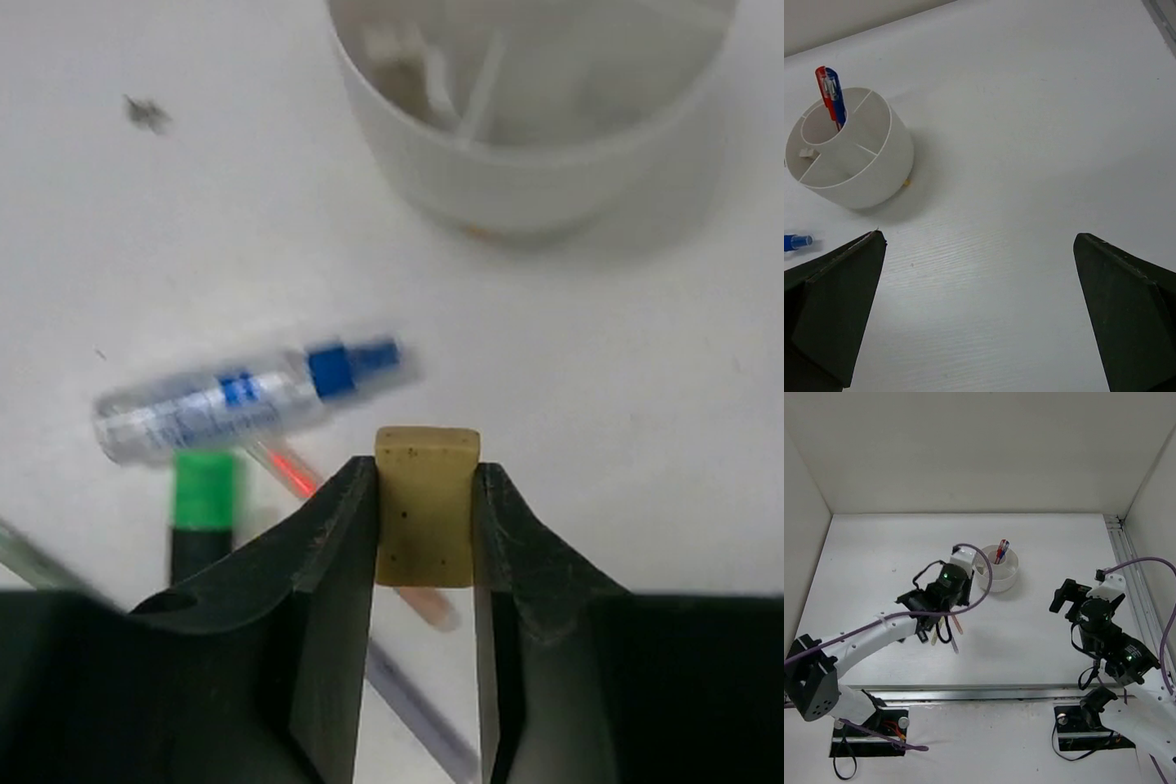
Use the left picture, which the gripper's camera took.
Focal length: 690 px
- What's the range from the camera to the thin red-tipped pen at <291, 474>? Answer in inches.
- 11.9 inches
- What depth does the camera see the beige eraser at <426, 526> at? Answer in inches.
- 5.7 inches
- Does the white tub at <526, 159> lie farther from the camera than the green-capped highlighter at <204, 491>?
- no
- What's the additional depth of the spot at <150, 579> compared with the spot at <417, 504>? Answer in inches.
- 6.4 inches
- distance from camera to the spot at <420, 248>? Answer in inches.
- 12.4 inches
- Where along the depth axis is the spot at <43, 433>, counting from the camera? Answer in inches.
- 12.6 inches
